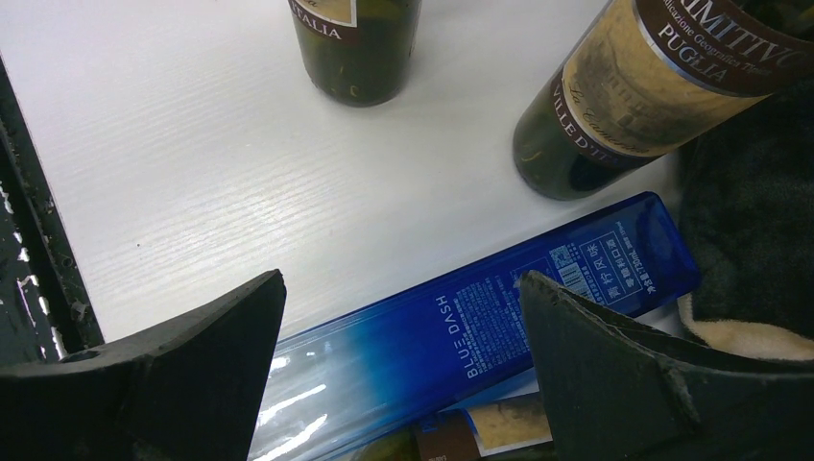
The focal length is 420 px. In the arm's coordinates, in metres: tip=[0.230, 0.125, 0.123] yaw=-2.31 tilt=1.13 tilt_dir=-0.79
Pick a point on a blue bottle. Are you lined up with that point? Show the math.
Blue bottle: at (377, 369)
Where the gripper would land, going straight down: (388, 294)
Offset right in the picture ≈ -0.005 m
Offset up in the picture ≈ -0.036 m
Picture right, in the arm's axes = (cos(yaw), sin(yaw)) = (cos(-2.31), sin(-2.31)) = (-0.674, -0.739)
Picture up, in the arm's axes = (-sin(yaw), cos(yaw)) = (0.739, -0.674)
Move = offset right × picture right + offset up × picture up = -0.005 × (-0.674, -0.739) + (-0.036) × (0.739, -0.674) = (-0.023, 0.028) m
New position = tip + move = (0.230, 0.125) + (-0.023, 0.028) = (0.207, 0.153) m
Distance to move = √((-0.023)² + 0.028²) = 0.036 m
Lined up (within 0.02 m)? 0.036 ≥ 0.02, so no
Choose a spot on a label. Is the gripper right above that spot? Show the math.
Label: at (326, 24)
Where the gripper would land, going straight down: (388, 294)
Offset right in the picture ≈ -0.035 m
Offset up in the picture ≈ 0.132 m
Picture right, in the arm's axes = (cos(yaw), sin(yaw)) = (cos(-2.31), sin(-2.31)) = (-0.674, -0.739)
Picture up, in the arm's axes = (-sin(yaw), cos(yaw)) = (0.739, -0.674)
Move = offset right × picture right + offset up × picture up = -0.035 × (-0.674, -0.739) + 0.132 × (0.739, -0.674) = (0.121, -0.063) m
New position = tip + move = (0.230, 0.125) + (0.121, -0.063) = (0.351, 0.062) m
Distance to move = √(0.121² + (-0.063)²) = 0.136 m
Lined up (within 0.02 m)? 0.136 ≥ 0.02, so no
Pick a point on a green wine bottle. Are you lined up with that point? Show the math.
Green wine bottle: at (354, 33)
Where the gripper would land, going straight down: (388, 294)
Offset right in the picture ≈ -0.021 m
Offset up in the picture ≈ 0.130 m
Picture right, in the arm's axes = (cos(yaw), sin(yaw)) = (cos(-2.31), sin(-2.31)) = (-0.674, -0.739)
Picture up, in the arm's axes = (-sin(yaw), cos(yaw)) = (0.739, -0.674)
Move = offset right × picture right + offset up × picture up = -0.021 × (-0.674, -0.739) + 0.130 × (0.739, -0.674) = (0.110, -0.072) m
New position = tip + move = (0.230, 0.125) + (0.110, -0.072) = (0.340, 0.053) m
Distance to move = √(0.110² + (-0.072)²) = 0.131 m
Lined up (within 0.02 m)? 0.131 ≥ 0.02, so no
